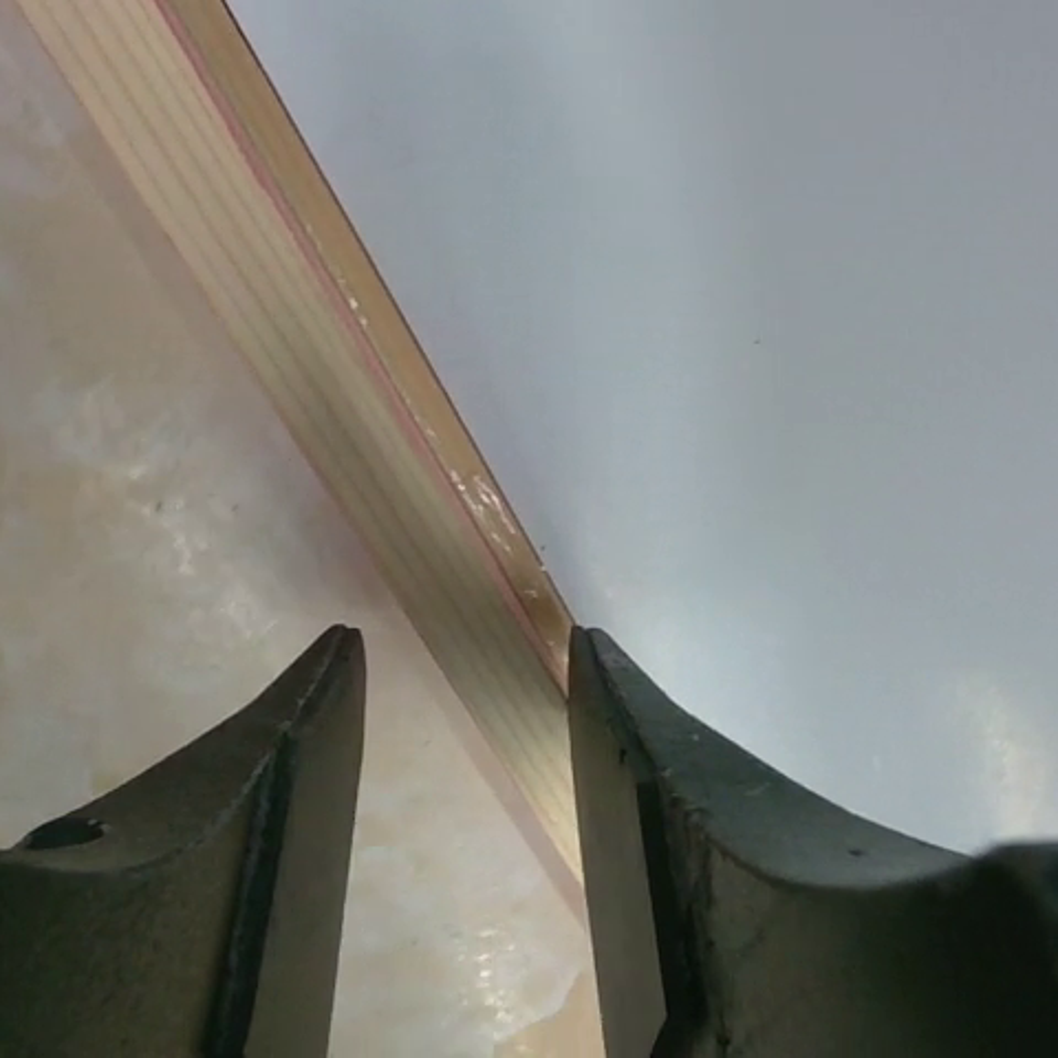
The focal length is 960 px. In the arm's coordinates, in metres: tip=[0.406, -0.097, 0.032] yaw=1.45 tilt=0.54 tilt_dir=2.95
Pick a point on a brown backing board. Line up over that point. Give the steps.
Brown backing board: at (155, 56)
Where the gripper would land: (463, 634)
Error right in the picture ≈ -0.041 m
Error up in the picture ≈ 0.085 m
Picture right, in the arm's axes = (cos(yaw), sin(yaw)) = (cos(1.45), sin(1.45)) = (0.121, 0.993)
Picture up, in the arm's axes = (-sin(yaw), cos(yaw)) = (-0.993, 0.121)
Move = error right * picture right + error up * picture up = -0.041 * (0.121, 0.993) + 0.085 * (-0.993, 0.121) = (-0.089, -0.030) m
Target = tip + move = (0.406, -0.097) + (-0.089, -0.030) = (0.317, -0.127) m
Distance to move = sqrt((-0.089)^2 + (-0.030)^2) = 0.094 m
Lined up already (within 0.02 m)? 0.094 >= 0.02, so no
